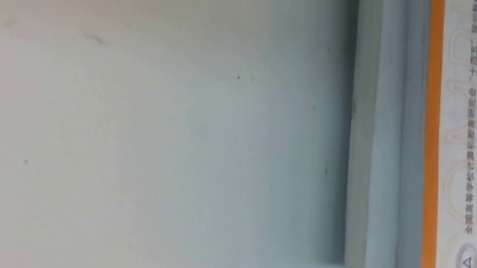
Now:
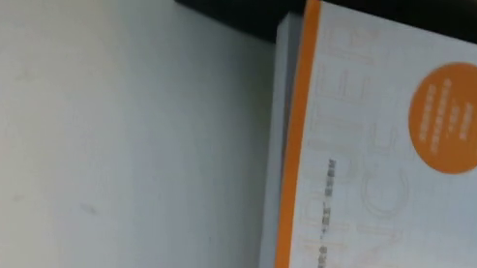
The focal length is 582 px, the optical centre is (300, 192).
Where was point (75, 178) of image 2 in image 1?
[85, 2]
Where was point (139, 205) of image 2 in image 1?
[162, 36]
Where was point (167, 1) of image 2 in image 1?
out of view
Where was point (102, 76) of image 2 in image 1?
out of view
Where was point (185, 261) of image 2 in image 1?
[219, 102]
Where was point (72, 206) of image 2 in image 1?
[84, 35]
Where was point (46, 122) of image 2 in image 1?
out of view
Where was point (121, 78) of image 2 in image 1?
out of view
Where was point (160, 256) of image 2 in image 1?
[190, 96]
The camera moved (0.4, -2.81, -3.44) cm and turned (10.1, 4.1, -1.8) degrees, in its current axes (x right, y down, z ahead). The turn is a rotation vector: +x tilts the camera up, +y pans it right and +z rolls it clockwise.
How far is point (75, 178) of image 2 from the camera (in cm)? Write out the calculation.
In image 1: (85, 2)
Lens distortion: small
Without the rotation = (85, 2) rotated by (-10.1, -4.1, 1.8) degrees = (51, 100)
Disparity in y = 100 − 178 = -78 px
Pixels from centre = 100 − 192 = -92 px
Depth = (focal length × move down − pixels from centre × move ahead) / disparity = (582 × (-2.81) − (-92) × (-3.44)) / (-78) = (-1635.42 − 316.48) / (-78) = -1951.9 / (-78) = 25.0 cm
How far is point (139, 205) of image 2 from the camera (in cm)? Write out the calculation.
In image 1: (162, 36)
Lens distortion: small
Without the rotation = (162, 36) rotated by (-10.1, -4.1, 1.8) degrees = (126, 135)
Disparity in y = 135 − 205 = -70 px
Pixels from centre = 135 − 192 = -57 px
Depth = (focal length × move down − pixels from centre × move ahead) / disparity = (582 × (-2.81) − (-57) × (-3.44)) / (-70) = (-1635.42 − 196.08) / (-70) = -1831.5 / (-70) = 26.2 cm
